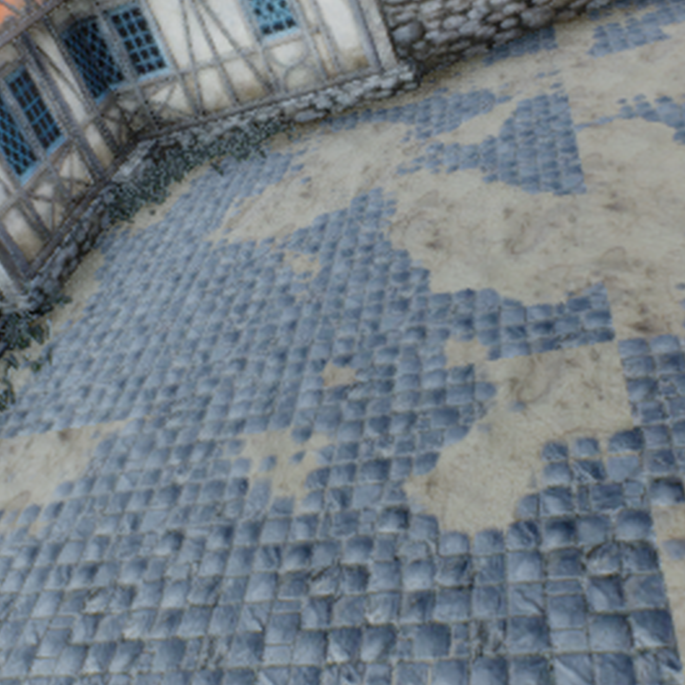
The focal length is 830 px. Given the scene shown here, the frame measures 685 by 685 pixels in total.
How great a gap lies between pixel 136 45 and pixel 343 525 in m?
9.99

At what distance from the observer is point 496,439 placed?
7017 millimetres

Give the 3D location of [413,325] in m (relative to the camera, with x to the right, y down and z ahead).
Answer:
(0.71, -0.23, 8.52)

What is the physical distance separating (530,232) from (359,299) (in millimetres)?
2009

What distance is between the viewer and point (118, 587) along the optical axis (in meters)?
7.26

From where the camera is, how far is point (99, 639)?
692 cm

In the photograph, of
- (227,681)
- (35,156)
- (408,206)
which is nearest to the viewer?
(227,681)

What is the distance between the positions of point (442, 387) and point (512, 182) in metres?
3.45

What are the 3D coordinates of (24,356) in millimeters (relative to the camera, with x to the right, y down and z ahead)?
(-4093, 121, 10734)

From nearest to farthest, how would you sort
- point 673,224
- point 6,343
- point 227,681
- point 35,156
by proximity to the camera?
point 227,681 < point 673,224 < point 6,343 < point 35,156

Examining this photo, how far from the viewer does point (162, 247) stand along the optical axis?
12.0 metres

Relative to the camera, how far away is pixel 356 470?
23.9 ft

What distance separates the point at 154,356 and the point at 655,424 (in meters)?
5.59

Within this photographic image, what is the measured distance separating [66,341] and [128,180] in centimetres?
396

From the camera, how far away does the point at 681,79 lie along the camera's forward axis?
10.5 m

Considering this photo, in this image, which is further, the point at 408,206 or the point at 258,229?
the point at 258,229

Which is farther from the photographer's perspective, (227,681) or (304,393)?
(304,393)

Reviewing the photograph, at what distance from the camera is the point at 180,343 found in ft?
32.1

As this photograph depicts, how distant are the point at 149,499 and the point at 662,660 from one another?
4.51 meters

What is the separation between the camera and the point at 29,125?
12.0 meters

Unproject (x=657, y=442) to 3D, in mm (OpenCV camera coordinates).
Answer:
(2326, 680, 6455)

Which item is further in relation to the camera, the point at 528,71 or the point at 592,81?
the point at 528,71

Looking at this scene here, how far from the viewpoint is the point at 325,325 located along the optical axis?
905 centimetres
